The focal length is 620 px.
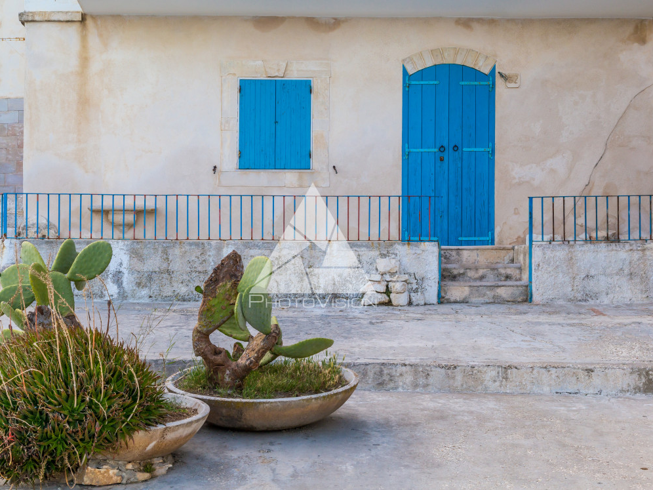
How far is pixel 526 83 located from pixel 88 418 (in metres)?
7.78

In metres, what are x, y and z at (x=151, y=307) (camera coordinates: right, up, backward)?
(-1.96, -0.70, -6.90)

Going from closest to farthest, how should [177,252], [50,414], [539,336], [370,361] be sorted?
1. [50,414]
2. [370,361]
3. [539,336]
4. [177,252]

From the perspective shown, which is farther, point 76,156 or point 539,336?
point 76,156

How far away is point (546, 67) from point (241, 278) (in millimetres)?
6972

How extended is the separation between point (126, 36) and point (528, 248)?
19.6 ft

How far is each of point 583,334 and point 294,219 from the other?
13.7ft

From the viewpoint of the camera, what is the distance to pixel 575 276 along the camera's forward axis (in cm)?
743

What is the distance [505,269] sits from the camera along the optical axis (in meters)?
7.73

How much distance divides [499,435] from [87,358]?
6.32ft

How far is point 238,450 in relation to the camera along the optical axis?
2.74m

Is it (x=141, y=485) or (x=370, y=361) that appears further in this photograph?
(x=370, y=361)

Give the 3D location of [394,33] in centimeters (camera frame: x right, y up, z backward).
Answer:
(93, 288, -850)

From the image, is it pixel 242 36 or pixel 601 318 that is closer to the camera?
pixel 601 318

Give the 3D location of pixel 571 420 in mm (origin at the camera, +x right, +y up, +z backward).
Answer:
(1278, -918, -3271)

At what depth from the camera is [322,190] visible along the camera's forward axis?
8446 millimetres

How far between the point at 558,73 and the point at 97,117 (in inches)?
249

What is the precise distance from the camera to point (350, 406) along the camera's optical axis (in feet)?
11.7

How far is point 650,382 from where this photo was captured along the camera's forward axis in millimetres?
3947

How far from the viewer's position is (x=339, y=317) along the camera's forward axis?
6.31m

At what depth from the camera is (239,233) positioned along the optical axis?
8.34 m

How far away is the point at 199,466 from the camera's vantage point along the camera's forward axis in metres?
2.53

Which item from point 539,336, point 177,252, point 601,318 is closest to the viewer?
point 539,336
